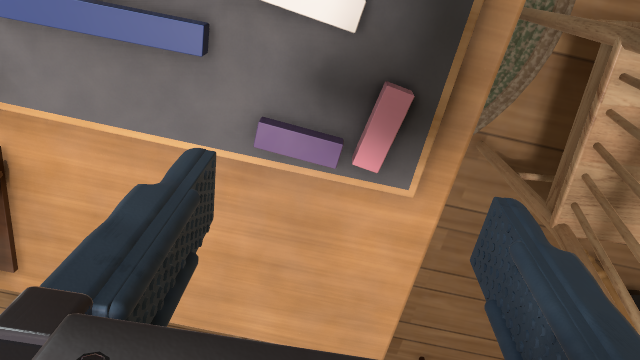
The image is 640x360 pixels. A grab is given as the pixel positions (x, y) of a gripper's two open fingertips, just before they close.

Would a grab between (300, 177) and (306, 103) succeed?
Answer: Yes

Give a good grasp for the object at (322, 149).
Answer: [[293, 164], [305, 116]]

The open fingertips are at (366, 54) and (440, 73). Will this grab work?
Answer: No

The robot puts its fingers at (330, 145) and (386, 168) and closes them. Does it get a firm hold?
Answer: No

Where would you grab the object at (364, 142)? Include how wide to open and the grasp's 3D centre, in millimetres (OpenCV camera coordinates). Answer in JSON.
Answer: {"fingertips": [[355, 117], [405, 136]], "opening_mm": 48, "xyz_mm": [54, -47, 384]}

